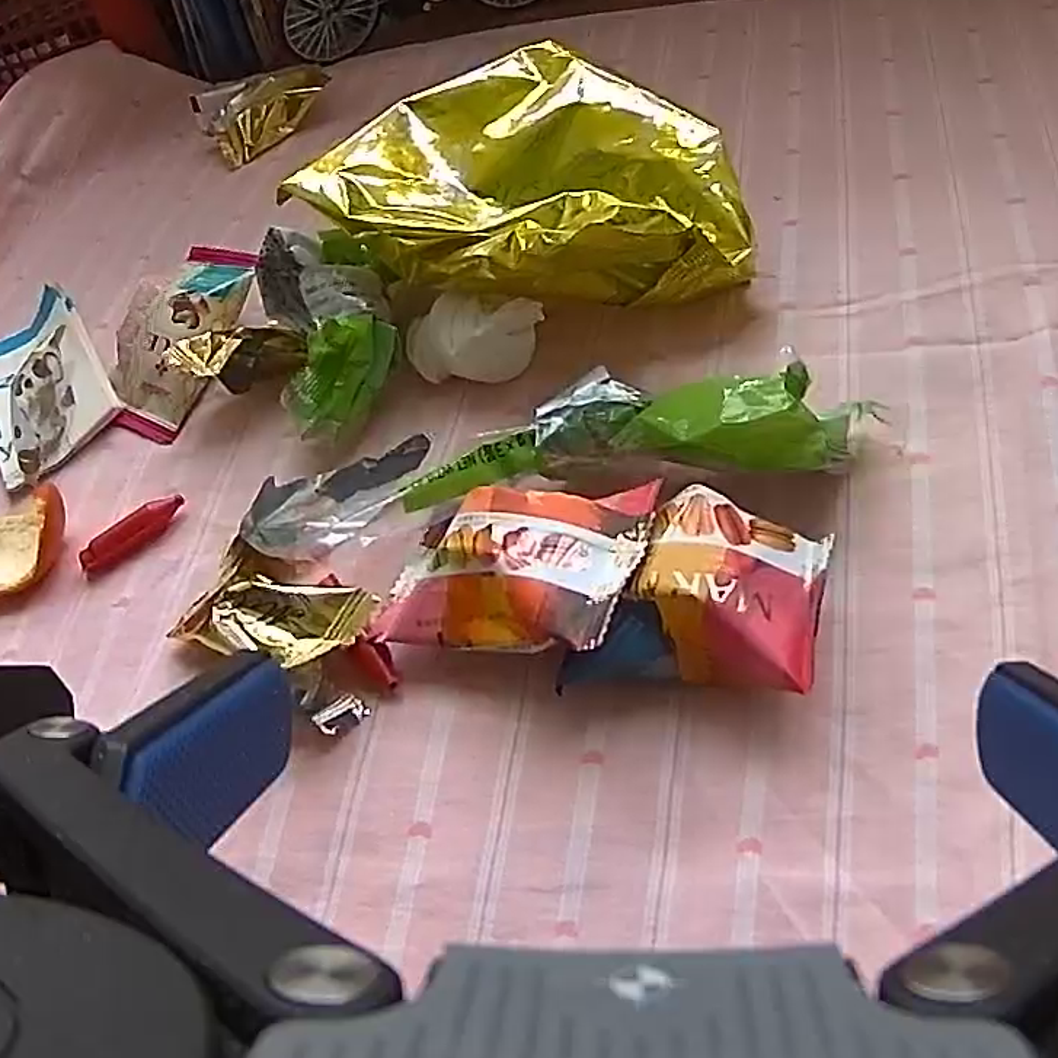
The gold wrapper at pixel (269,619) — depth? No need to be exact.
296 mm.
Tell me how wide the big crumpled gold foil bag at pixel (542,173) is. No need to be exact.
I'd put it at 157 mm.
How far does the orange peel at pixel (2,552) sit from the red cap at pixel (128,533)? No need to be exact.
Roughly 64 mm in a straight line.
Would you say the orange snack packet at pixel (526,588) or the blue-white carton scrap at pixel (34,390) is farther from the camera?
The farther one is the blue-white carton scrap.
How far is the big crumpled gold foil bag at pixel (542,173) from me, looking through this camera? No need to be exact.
Estimated at 389 mm.
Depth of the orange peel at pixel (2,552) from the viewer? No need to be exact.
Maybe 360 mm.
